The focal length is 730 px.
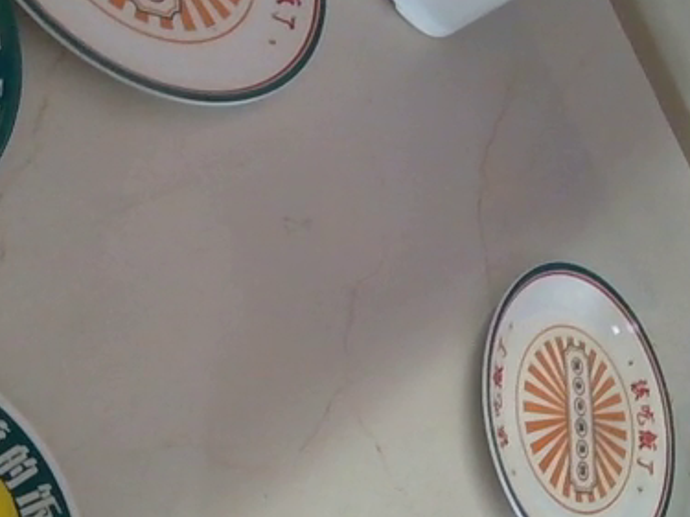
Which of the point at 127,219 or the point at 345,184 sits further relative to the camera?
the point at 345,184

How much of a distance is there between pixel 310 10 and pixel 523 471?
27.6cm

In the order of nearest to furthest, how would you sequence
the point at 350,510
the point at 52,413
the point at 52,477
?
the point at 52,477, the point at 52,413, the point at 350,510

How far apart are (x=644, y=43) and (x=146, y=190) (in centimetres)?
53.8

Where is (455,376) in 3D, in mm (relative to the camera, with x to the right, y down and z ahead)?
(60, 64, 392)

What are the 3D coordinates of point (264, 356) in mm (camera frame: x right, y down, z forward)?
(-36, 43, 325)

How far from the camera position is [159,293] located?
0.302 m

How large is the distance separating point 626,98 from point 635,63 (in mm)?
49

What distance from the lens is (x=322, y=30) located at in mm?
398

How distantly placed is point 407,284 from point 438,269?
0.089 feet

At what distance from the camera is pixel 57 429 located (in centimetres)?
26.5

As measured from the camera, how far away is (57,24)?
0.289 metres

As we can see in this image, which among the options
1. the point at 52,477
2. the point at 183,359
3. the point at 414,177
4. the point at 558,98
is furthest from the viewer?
the point at 558,98

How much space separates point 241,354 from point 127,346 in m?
0.051

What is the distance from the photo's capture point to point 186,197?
1.055 feet

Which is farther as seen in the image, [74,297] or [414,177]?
[414,177]

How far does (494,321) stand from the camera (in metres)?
0.399

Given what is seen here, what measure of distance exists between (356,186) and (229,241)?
85 mm

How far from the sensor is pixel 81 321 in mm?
281

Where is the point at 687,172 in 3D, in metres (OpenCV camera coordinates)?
(0.302, -0.076, 0.627)

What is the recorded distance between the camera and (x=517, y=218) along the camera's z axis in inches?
18.15

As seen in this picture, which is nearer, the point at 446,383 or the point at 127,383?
the point at 127,383

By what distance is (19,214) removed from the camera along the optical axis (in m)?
0.276
